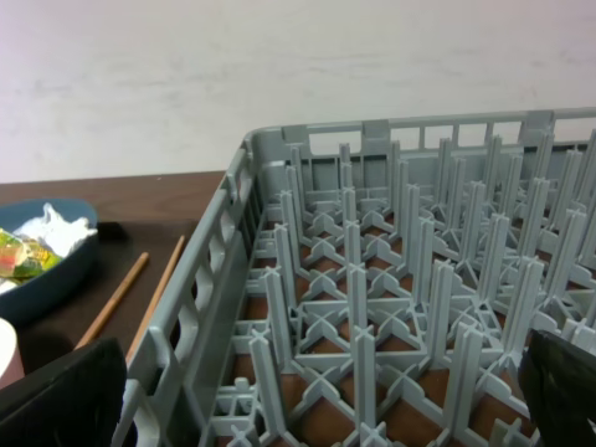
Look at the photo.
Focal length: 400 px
Operator: How much farther from the camera is the spot at (16, 317) than the spot at (579, 396)? Give it in centimeters.
Robot: By about 27.9cm.
Operator: distance camera the spot at (560, 138)
Give it in centimeters.
Robot: It's about 45.5cm away.
Operator: For the spot at (308, 231) and the spot at (373, 371), whose distance to the camera is larger?
Robot: Farther: the spot at (308, 231)
Operator: Quick sanity check: the spot at (241, 94) more than 80cm out from the camera? Write 1 for yes and 0 for no.
Robot: 0
